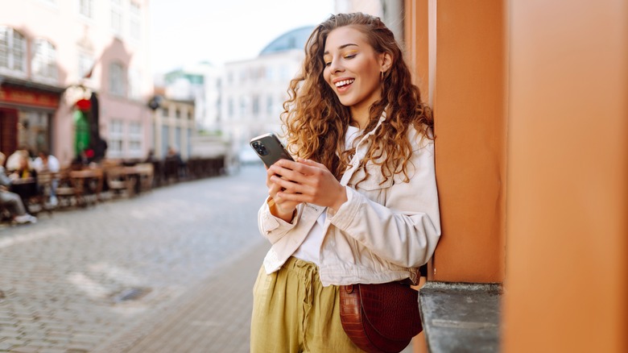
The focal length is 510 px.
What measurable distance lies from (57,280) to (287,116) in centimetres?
506

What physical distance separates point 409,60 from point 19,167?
11.9m

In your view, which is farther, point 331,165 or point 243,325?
point 243,325

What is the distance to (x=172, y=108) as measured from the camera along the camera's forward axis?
106 ft

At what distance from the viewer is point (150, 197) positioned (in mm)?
16469

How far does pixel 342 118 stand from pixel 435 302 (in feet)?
2.48

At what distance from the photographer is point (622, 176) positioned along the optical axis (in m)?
0.47

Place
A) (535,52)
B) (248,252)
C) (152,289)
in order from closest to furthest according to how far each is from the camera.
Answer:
(535,52) → (152,289) → (248,252)

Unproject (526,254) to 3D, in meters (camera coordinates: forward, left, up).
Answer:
(0.60, -0.25, -0.09)

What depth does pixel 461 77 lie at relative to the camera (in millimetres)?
1648

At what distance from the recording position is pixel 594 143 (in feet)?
1.64

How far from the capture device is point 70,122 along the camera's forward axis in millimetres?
19625

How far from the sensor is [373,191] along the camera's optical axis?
1630mm

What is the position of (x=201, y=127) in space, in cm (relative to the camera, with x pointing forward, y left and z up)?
(5753, 1271, 551)

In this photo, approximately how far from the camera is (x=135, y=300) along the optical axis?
5246 millimetres

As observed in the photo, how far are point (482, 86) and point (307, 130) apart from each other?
0.62 meters

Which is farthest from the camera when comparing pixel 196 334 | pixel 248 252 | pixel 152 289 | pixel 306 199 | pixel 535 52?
pixel 248 252

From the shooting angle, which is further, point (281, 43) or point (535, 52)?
point (281, 43)

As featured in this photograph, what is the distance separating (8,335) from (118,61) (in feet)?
69.9

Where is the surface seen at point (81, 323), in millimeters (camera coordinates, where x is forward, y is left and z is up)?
(4473, 2044, -1293)

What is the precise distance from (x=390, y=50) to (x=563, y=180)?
132cm

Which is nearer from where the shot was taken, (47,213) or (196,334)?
(196,334)

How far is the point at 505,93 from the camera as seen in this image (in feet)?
5.26
